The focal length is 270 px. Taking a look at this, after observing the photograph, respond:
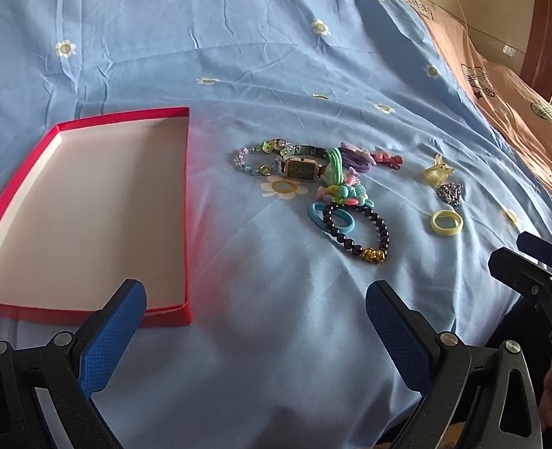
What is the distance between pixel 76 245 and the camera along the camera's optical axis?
18.1 cm

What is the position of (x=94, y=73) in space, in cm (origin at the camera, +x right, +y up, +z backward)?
(-35.9, 29.8, -37.3)

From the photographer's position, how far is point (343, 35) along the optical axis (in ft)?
1.79

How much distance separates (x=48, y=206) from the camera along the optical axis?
0.20 m

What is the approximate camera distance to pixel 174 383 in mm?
125

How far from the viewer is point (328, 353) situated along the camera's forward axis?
0.466 ft

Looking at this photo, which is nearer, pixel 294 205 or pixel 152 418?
pixel 152 418

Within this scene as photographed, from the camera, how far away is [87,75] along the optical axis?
1.205ft

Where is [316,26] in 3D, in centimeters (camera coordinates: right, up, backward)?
(10.8, 47.3, -50.9)

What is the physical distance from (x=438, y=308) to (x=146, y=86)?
0.53 metres

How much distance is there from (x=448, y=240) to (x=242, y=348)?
0.670ft

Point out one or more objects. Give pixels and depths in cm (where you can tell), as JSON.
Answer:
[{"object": "square-faced watch", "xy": [302, 169], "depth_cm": 27.0}, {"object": "red tray", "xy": [186, 203]}, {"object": "blue hair tie", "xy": [322, 219]}, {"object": "blue sheet", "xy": [224, 30], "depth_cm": 46.2}, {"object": "dark bead bracelet", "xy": [359, 228]}]

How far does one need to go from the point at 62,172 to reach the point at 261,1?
0.57 m

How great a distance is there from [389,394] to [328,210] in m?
0.16

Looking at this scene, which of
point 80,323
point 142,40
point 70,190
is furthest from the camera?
point 142,40

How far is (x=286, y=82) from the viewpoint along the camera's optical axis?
458 millimetres

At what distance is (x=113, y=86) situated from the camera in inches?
15.44

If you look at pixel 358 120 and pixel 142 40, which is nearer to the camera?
pixel 358 120
